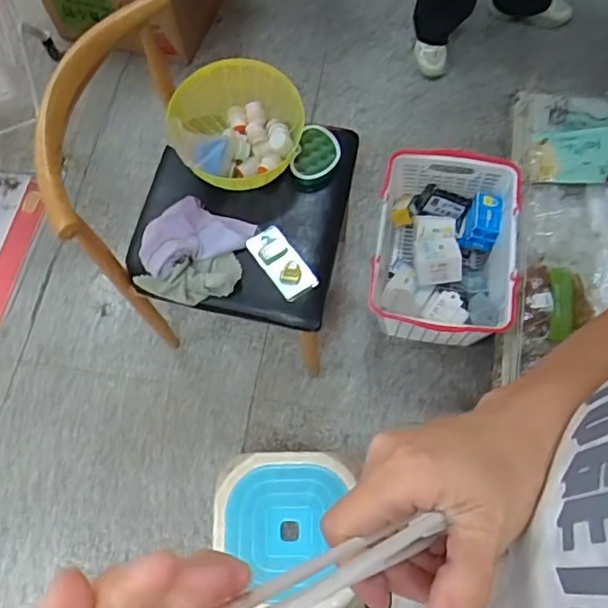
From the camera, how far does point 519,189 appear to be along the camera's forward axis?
128.5 centimetres

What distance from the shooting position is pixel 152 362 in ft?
4.926

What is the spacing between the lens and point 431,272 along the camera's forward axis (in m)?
1.318

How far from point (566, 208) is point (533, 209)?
0.242 feet

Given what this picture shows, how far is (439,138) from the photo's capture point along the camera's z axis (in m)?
1.648

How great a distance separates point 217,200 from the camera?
3.747ft

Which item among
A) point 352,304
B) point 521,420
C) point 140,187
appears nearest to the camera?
point 521,420

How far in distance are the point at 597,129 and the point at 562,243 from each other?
25.6 cm

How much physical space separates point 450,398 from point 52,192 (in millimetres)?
955

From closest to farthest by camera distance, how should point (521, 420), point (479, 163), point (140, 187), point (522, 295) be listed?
point (521, 420) < point (522, 295) < point (479, 163) < point (140, 187)

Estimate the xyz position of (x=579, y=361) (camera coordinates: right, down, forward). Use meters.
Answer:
(0.161, 0.034, 0.347)

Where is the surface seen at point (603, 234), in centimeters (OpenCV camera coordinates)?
(64.3, -14.9, 127.5)

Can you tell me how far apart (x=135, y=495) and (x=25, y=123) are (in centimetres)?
106.4

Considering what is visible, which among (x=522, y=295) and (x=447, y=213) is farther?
(x=447, y=213)

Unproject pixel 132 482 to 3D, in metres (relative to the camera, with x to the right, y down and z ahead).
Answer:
(-0.396, 0.411, 1.370)

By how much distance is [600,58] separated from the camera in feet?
4.915

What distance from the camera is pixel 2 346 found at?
59.56 inches

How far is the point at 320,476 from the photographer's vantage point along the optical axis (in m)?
1.044

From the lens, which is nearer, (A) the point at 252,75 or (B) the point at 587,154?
(A) the point at 252,75

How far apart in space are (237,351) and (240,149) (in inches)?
21.43

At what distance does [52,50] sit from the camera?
1867 millimetres

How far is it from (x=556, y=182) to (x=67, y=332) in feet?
4.051

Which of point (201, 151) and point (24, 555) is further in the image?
point (24, 555)
